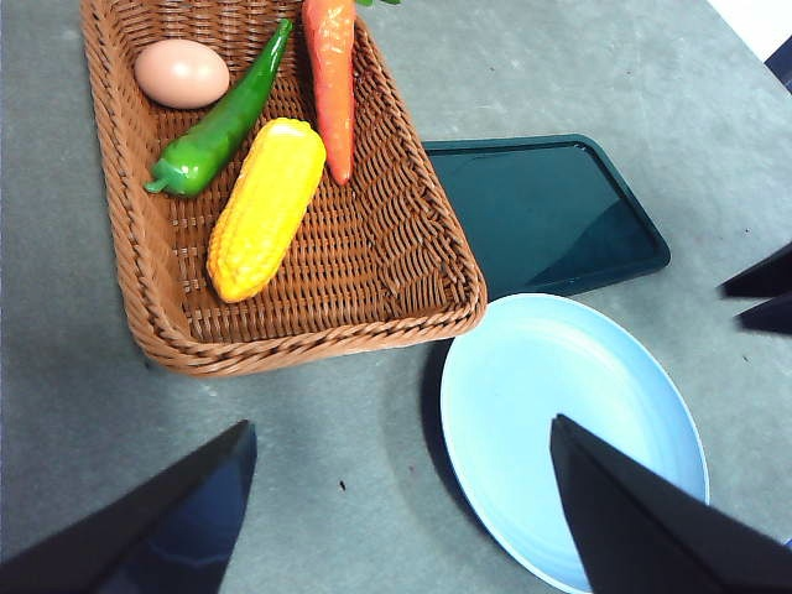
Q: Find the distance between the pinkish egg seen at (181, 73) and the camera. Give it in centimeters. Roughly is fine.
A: 37
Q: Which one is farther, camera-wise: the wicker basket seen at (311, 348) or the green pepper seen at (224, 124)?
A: green pepper
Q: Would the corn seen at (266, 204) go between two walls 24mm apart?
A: no
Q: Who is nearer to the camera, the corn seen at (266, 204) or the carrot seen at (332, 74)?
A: corn
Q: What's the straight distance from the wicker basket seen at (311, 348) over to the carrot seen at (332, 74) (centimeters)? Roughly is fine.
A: 22
